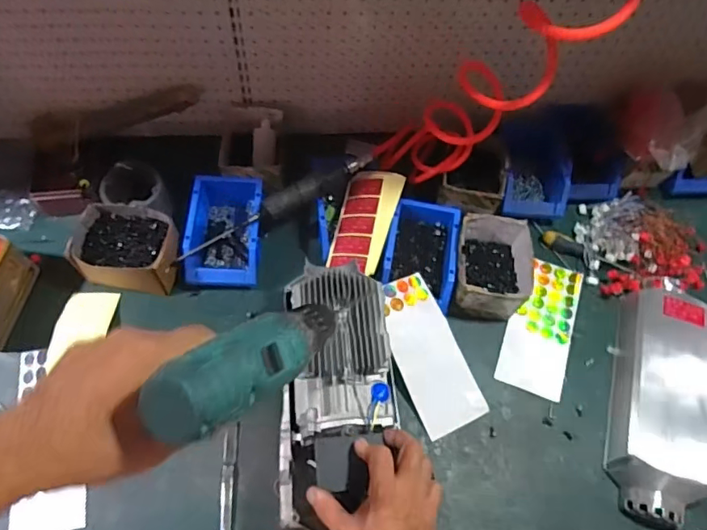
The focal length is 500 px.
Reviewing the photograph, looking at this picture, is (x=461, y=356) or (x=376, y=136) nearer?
(x=461, y=356)

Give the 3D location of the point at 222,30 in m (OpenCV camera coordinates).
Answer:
(-0.207, -0.372, 0.797)

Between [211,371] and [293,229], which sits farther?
[293,229]

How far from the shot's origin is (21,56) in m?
0.792

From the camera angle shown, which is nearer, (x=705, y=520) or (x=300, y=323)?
(x=300, y=323)

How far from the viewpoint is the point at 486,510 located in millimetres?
716

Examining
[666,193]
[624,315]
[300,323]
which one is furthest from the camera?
[666,193]

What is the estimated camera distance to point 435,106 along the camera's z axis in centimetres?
82.5

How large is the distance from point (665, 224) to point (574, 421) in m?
0.356

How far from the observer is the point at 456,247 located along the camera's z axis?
83.0cm

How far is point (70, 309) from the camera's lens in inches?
31.27

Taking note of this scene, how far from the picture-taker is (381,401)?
59.5cm

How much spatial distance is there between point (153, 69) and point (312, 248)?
15.81 inches

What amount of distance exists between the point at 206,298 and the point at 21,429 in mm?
579

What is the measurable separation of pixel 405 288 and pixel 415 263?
7.1 cm

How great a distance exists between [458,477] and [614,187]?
61.7cm

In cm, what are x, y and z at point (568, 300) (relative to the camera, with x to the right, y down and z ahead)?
(37.0, 6.2, 87.1)

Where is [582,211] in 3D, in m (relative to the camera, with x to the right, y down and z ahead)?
(0.444, -0.104, 0.979)

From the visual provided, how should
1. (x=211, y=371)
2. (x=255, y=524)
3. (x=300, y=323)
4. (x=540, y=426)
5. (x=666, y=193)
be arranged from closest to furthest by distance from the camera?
(x=211, y=371), (x=300, y=323), (x=255, y=524), (x=540, y=426), (x=666, y=193)

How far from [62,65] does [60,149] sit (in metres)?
0.162

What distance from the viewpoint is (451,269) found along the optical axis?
814mm

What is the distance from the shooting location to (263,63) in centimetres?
85.8

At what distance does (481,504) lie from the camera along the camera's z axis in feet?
2.362
